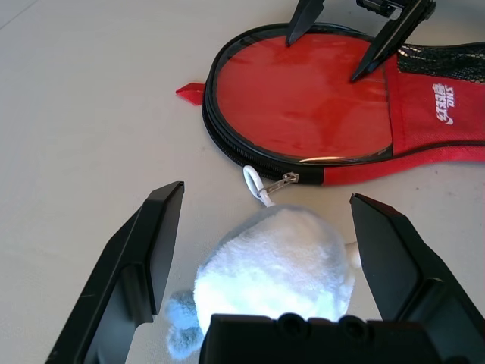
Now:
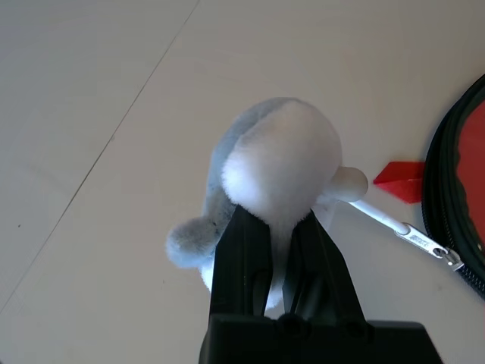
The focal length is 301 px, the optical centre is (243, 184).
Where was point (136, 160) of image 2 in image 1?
out of view
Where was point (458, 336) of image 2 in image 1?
[197, 171]
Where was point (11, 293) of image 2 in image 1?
out of view
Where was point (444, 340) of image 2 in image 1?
[189, 174]
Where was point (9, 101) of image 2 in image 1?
out of view
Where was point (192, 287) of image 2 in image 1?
[20, 162]
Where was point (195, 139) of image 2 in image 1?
[44, 67]
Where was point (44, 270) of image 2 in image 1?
out of view
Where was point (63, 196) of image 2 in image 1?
out of view
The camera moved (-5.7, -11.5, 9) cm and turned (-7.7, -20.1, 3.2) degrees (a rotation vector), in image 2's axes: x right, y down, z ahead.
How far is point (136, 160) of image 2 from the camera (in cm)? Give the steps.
Same point in image 1: out of view, so can't triangulate
Depth ≈ 25.2 cm
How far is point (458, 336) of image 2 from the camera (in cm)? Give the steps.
Same point in image 1: (197, 171)
Lens distortion: small
Corrected for the turn = (197, 171) rotated by (7.7, 20.1, -3.2) degrees = (302, 129)
Shift in y = 129 − 336 = -207 px
Pixels from centre = 129 − 184 = -55 px
Depth = (focal length × move down − pixels from centre × move ahead) / shift = (301 × (-11.5) − (-55) × 9) / (-207) = (-3461.5 − (-495)) / (-207) = -2966.5 / (-207) = 14.3 cm
